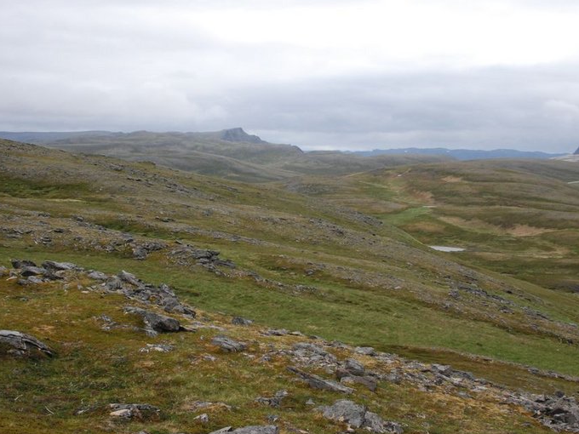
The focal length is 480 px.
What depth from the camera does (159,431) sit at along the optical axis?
20010 mm

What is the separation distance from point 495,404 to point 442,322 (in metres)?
26.6

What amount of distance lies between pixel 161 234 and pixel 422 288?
1618 inches

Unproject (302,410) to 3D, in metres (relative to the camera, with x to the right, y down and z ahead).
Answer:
(0.69, 10.16, 24.92)

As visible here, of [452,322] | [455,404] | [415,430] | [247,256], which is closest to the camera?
[415,430]

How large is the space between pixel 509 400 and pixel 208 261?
38.9 meters

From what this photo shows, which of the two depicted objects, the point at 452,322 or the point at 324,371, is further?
the point at 452,322

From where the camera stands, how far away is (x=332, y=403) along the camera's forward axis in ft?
85.1

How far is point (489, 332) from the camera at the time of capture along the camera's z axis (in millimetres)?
57830

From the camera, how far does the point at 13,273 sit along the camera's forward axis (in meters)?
40.3

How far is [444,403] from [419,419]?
4.21 metres

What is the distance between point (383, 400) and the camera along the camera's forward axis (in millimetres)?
28246

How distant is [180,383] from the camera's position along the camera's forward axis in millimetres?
25734

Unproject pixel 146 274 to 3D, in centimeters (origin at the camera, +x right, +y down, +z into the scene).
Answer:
(-1641, 665, 5516)

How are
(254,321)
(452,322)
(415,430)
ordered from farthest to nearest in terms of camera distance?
(452,322) → (254,321) → (415,430)

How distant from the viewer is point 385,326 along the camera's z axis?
52.4m

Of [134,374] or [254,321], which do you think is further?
[254,321]

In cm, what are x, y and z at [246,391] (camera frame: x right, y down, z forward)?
(-234, 952, 2592)

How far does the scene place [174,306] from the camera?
131ft

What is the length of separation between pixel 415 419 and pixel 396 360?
40.7ft

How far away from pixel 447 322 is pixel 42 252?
5003cm

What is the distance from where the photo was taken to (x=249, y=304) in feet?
168

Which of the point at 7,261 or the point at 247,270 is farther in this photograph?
the point at 247,270
